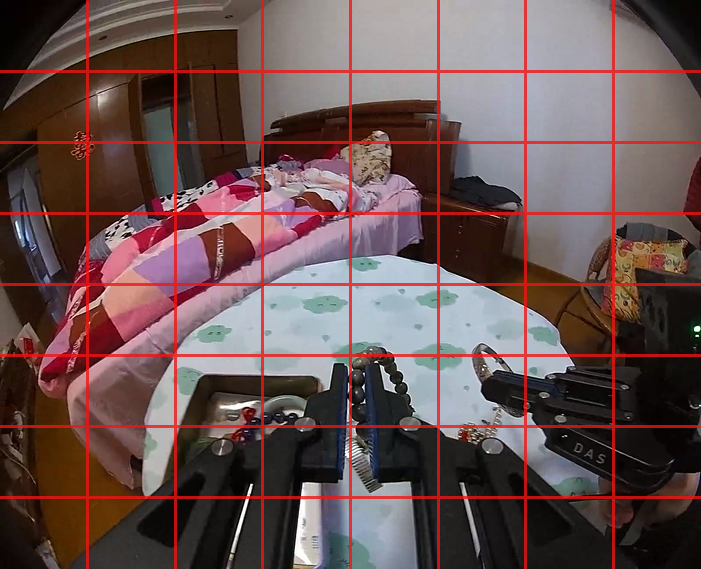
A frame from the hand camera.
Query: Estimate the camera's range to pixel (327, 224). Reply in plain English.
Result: The photo places pixel (327, 224) at a depth of 116.9 cm.
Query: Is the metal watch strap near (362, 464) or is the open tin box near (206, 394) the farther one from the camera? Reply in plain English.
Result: Checking the metal watch strap near (362, 464) against the open tin box near (206, 394), the farther from the camera turns out to be the open tin box.
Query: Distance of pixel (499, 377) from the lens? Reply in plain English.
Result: In this image, the depth of pixel (499, 377) is roughly 16.2 cm.
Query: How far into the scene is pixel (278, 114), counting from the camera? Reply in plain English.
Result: As far as I can tell, pixel (278, 114) is 231.8 cm from the camera.
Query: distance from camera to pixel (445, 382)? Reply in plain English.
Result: Measured from the camera, pixel (445, 382) is 30.7 cm away.
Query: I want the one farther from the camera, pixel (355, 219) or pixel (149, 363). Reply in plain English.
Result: Of pixel (355, 219) and pixel (149, 363), the more distant from the viewpoint is pixel (355, 219).
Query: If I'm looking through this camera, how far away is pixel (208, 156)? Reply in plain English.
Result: Along the camera's viewing axis, pixel (208, 156) is 252.8 cm out.
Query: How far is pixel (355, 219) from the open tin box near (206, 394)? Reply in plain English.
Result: As the crow flies, pixel (355, 219) to the open tin box near (206, 394) is 108.0 cm.
